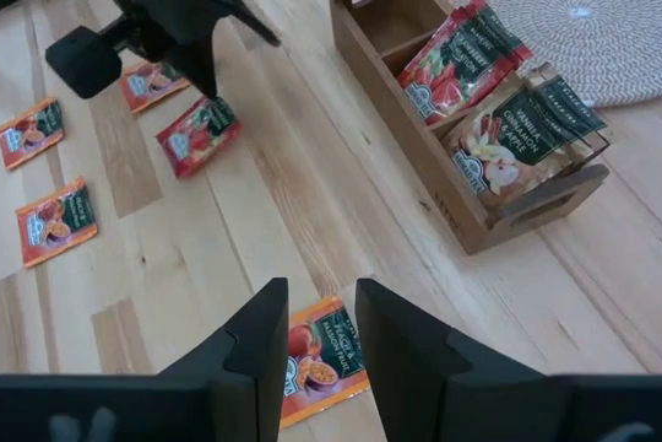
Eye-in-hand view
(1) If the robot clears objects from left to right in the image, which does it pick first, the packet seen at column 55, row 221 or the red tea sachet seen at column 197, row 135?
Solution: The packet
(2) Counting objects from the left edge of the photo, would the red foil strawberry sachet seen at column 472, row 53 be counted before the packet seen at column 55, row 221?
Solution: No
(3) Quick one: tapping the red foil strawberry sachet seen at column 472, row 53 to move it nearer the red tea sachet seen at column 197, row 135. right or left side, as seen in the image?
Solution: Right
